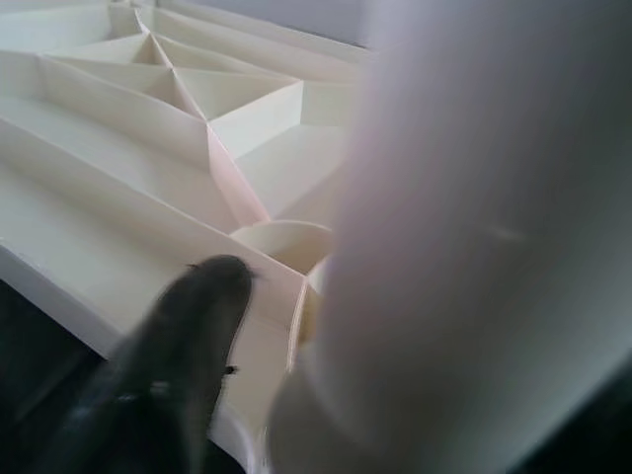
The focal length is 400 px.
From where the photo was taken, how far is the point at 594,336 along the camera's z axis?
0.309ft

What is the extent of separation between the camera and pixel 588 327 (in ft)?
0.312

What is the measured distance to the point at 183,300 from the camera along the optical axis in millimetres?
75

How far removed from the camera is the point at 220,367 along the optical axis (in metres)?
0.074

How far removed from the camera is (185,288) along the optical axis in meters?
0.080

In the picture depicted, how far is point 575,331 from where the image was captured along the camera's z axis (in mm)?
95

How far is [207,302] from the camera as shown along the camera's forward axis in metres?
0.076

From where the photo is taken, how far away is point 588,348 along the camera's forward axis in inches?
3.61
